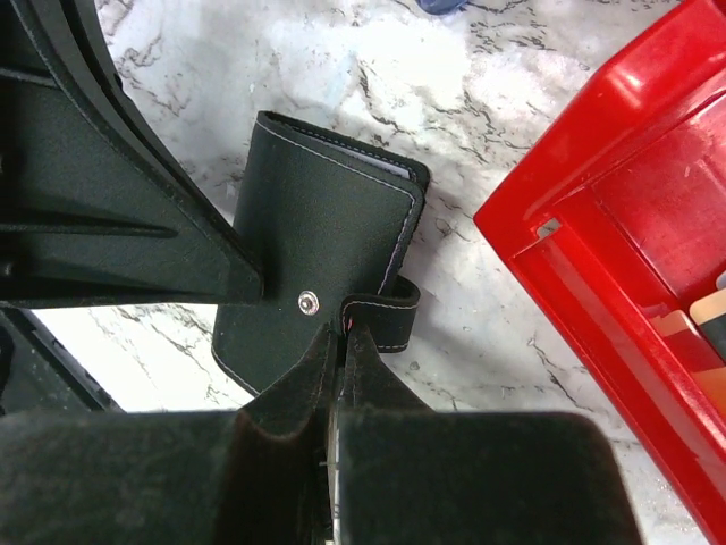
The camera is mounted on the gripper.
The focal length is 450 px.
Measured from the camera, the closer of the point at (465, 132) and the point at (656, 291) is the point at (656, 291).
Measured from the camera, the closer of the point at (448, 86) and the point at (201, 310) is the point at (448, 86).
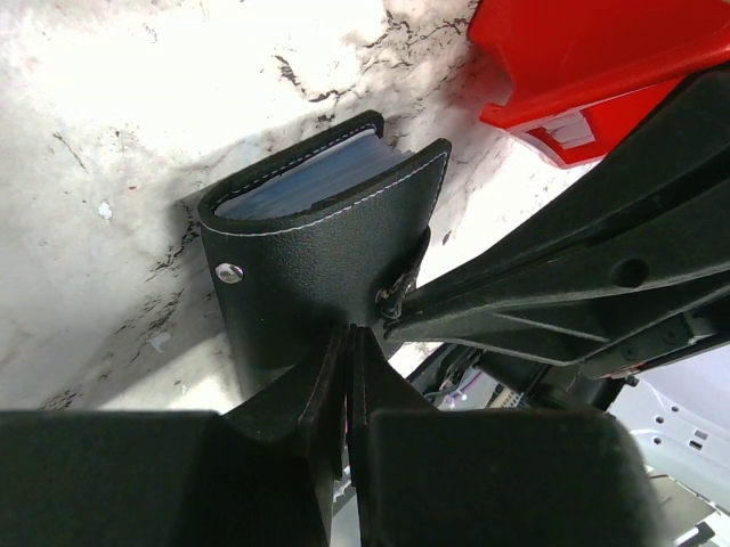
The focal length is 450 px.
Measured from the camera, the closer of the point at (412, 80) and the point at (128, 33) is the point at (128, 33).
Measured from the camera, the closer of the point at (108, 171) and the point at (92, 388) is the point at (108, 171).
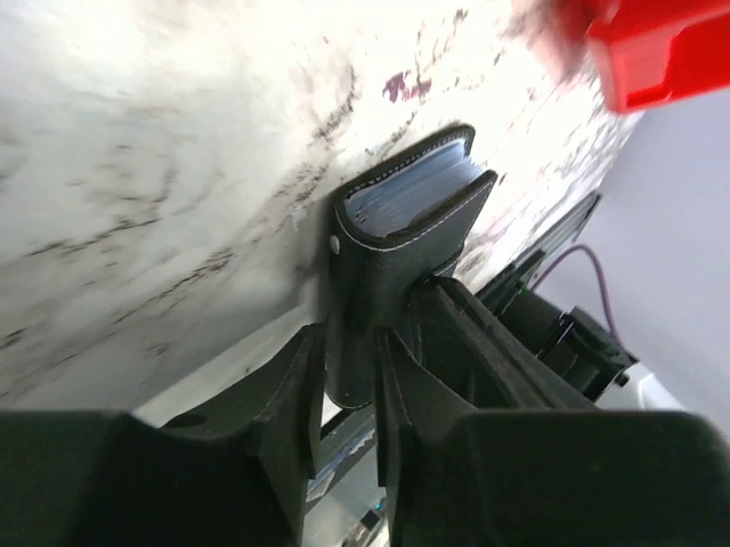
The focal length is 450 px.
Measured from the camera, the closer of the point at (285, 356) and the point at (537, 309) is the point at (285, 356).
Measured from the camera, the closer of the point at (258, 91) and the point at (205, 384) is the point at (258, 91).
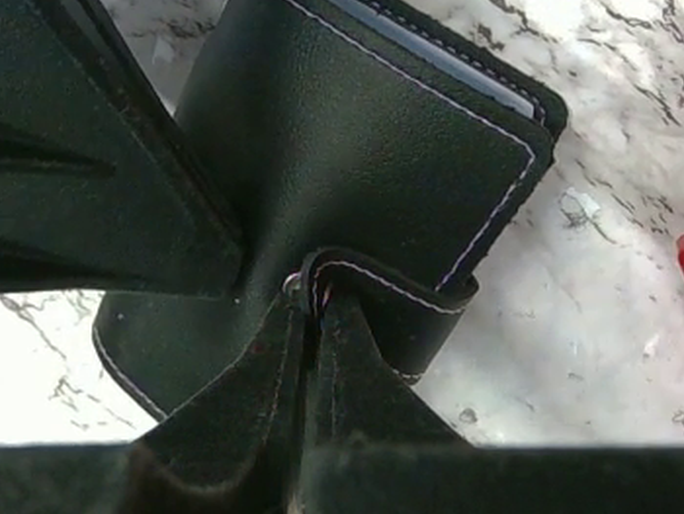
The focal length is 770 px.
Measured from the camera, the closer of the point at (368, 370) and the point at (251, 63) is the point at (368, 370).
